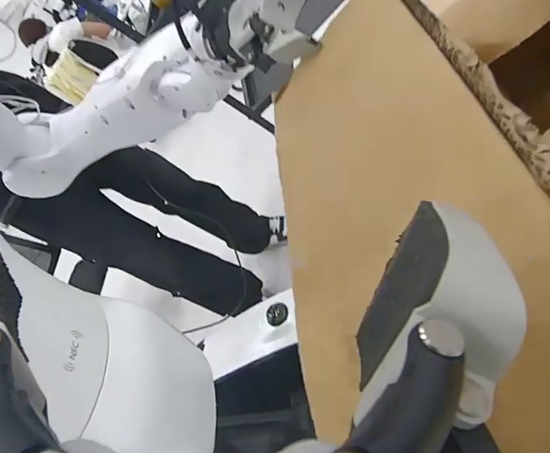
Compute the norm of the vector from the surface at (8, 353) to the surface at (380, 384). Use cm. A rough figure will do.
=> 7 cm
If you stretched a string from the surface at (543, 404) straight to the surface at (540, 72), how long would it be? Use cm. A rough figure will do.
=> 28 cm
Range to the surface at (199, 269)? Use cm. A rough figure will do.
=> 109 cm
I'd like the distance from the camera to the surface at (380, 384). Use cm. A rough figure will do.
=> 8 cm
Depth of the surface at (58, 168) from the viewer? Use cm. A rough figure will do.
=> 57 cm
